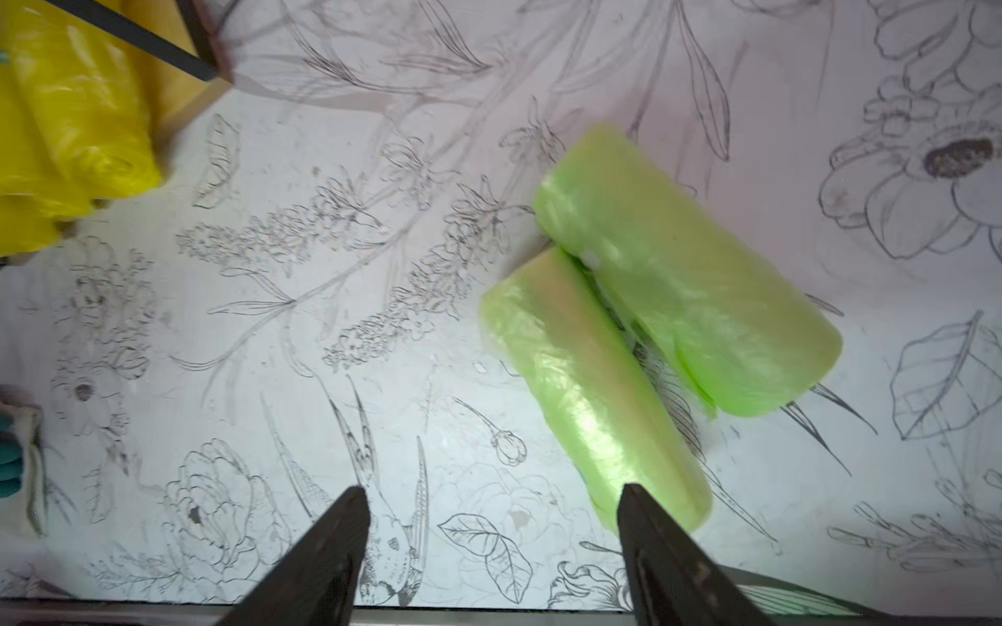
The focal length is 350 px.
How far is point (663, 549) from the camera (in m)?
0.073
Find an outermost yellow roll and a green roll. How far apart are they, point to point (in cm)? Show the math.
Outermost yellow roll: pixel (78, 81), depth ≈ 21.2 cm
Green roll: pixel (749, 344), depth ≈ 14.3 cm
Offset in the image plane ≈ 38.1 cm
Depth offset = 21.2 − 14.3 = 6.9 cm
Total distance = √(offset in the image plane² + depth offset²) = √(38.1² + 6.9²) = 38.7 cm
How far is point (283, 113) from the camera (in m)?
0.239
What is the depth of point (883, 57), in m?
0.157
